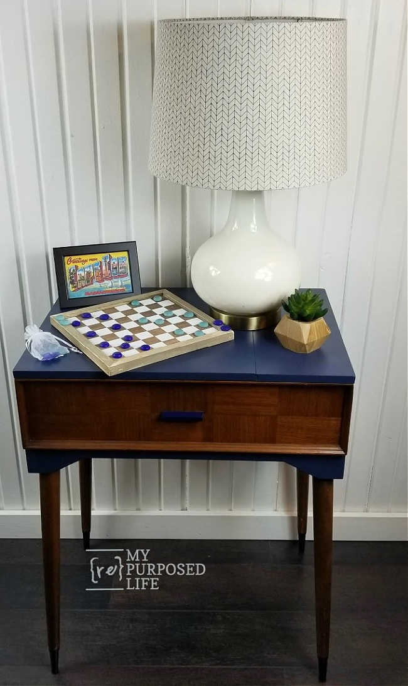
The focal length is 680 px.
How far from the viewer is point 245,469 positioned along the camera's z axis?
1.86 meters

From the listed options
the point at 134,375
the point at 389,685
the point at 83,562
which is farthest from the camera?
the point at 83,562

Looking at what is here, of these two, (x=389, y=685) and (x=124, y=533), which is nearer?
(x=389, y=685)

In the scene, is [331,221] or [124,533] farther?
[124,533]

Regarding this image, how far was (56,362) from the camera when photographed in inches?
51.9

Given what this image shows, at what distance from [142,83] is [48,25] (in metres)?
0.23

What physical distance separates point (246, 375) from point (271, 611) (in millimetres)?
758

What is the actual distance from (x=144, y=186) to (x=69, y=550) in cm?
102

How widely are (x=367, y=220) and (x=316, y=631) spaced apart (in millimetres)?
951

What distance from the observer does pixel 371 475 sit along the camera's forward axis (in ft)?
6.19

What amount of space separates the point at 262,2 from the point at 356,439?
109 cm

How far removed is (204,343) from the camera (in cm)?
136

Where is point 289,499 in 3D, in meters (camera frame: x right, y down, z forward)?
(0.24, 0.44, 1.91)

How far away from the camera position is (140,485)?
1891 mm

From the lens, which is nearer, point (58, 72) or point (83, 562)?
point (58, 72)

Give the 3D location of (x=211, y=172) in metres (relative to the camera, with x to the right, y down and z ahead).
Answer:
(0.01, -0.30, 1.21)

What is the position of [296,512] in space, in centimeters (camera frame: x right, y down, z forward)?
(26, 48, 192)

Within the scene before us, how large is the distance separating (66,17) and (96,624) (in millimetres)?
1396

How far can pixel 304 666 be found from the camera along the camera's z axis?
62.1 inches

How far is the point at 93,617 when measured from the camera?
170cm

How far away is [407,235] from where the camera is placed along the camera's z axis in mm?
1625

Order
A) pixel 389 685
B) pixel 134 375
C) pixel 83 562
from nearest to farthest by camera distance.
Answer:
1. pixel 134 375
2. pixel 389 685
3. pixel 83 562

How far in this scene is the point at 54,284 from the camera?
1685mm
